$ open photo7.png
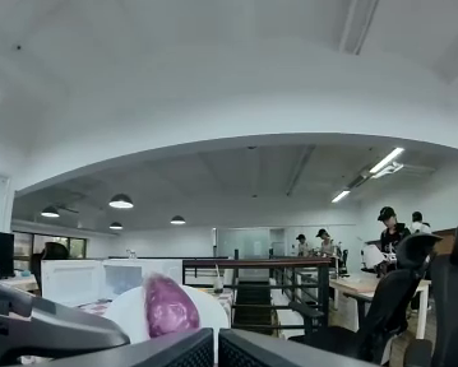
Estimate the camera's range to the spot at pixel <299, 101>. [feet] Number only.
6.4
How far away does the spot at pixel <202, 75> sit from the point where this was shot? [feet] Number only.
7.3
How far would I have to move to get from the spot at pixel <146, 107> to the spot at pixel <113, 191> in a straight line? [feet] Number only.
12.7
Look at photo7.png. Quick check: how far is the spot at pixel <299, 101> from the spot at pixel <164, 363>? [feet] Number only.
7.4
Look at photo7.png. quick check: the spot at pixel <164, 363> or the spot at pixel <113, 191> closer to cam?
spot at pixel <164, 363>
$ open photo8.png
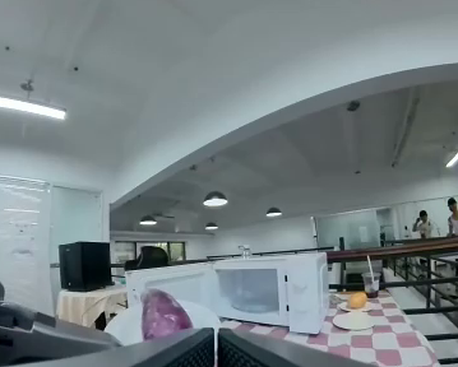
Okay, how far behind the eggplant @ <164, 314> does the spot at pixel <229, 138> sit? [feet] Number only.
6.0
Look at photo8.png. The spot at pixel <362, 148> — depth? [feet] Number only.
12.3
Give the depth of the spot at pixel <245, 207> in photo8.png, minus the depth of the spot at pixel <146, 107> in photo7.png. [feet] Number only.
13.0
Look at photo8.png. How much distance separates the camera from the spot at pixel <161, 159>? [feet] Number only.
8.3
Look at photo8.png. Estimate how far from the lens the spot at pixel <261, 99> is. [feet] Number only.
5.8
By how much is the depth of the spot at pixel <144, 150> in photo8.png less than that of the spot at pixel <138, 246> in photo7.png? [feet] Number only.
8.9
